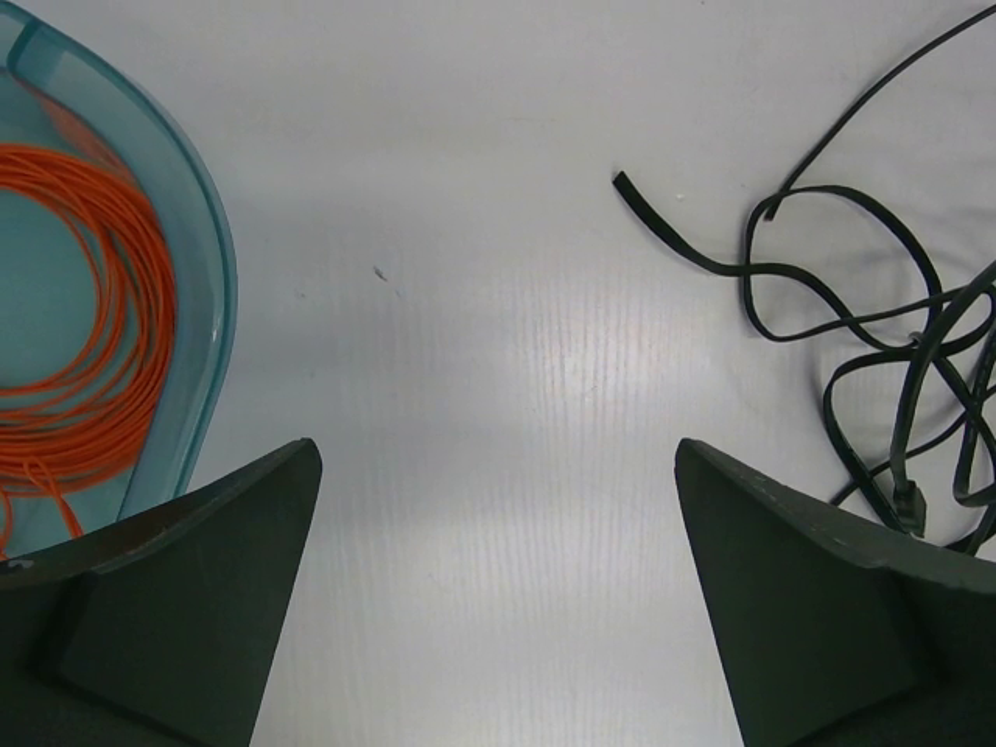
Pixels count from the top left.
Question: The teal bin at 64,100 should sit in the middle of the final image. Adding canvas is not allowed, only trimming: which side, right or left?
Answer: right

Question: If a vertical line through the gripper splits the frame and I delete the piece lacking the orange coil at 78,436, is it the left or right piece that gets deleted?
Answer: right

